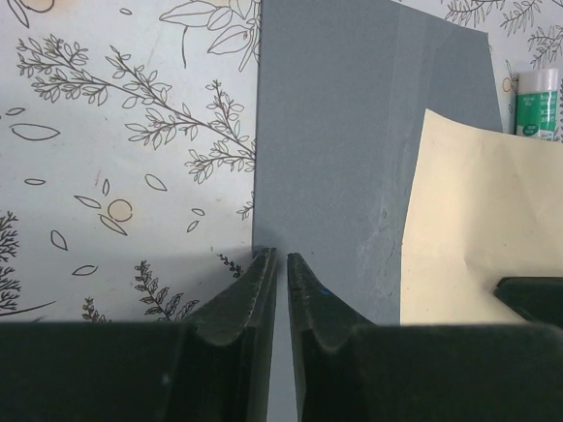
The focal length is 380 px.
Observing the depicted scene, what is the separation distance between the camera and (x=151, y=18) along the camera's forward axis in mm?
117

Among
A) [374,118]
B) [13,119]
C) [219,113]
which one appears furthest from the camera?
[374,118]

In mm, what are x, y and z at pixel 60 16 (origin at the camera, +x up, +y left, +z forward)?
(54, 61, 105)

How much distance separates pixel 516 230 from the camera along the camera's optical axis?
0.196 m

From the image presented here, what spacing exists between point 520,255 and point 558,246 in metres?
0.017

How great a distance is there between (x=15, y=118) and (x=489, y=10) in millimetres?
223

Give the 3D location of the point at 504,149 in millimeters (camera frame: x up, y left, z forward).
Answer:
(32, -115, 194)

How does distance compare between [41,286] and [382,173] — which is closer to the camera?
[41,286]

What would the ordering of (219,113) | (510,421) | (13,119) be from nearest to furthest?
(510,421)
(13,119)
(219,113)

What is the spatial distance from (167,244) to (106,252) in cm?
1.9

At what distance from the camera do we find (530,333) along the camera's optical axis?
3.3 centimetres

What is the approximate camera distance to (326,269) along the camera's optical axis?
16.8 centimetres

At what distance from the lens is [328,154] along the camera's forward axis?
159 millimetres

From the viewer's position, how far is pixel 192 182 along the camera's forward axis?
13.2cm

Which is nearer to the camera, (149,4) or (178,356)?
(178,356)

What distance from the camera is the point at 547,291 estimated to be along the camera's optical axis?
18.8 centimetres

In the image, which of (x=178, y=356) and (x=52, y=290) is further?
(x=52, y=290)

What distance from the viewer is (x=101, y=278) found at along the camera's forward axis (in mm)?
121

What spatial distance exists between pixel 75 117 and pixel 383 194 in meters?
0.129

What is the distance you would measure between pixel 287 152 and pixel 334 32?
5.3 cm

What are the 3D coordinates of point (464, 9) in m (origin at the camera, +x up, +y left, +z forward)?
(0.102, -0.093, 0.190)

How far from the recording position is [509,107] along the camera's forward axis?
0.224 meters

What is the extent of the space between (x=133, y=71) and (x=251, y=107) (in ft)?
0.136
